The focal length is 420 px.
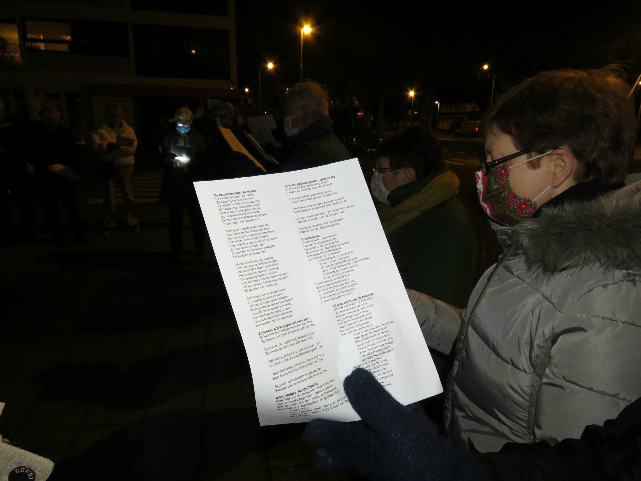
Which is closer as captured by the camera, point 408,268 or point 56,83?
point 408,268

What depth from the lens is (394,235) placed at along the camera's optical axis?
87.4 inches

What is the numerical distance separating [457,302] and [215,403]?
2.00 metres

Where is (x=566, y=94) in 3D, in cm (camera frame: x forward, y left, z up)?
(117, -69, 41)

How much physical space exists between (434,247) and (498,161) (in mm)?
808

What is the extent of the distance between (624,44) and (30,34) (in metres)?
27.1

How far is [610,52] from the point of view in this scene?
37.8 ft

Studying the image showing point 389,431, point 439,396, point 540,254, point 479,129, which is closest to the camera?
point 389,431

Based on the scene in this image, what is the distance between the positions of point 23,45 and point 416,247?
27993 millimetres

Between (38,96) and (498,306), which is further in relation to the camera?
(38,96)

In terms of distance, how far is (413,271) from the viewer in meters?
2.11

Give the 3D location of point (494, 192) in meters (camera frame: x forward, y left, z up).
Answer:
(1.41, -0.58, 0.16)

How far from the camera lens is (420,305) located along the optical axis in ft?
4.75

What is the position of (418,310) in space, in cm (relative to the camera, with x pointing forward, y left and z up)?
(144, -34, -24)

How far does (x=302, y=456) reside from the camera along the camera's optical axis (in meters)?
2.65

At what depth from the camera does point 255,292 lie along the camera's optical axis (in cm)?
86

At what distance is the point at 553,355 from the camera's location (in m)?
0.93

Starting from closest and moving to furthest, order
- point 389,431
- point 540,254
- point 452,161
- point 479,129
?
1. point 389,431
2. point 540,254
3. point 479,129
4. point 452,161

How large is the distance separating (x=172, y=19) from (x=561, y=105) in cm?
2657

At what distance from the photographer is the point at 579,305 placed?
92cm

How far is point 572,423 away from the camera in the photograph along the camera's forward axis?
3.01ft

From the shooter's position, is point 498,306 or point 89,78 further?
point 89,78

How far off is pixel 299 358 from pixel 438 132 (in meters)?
62.1
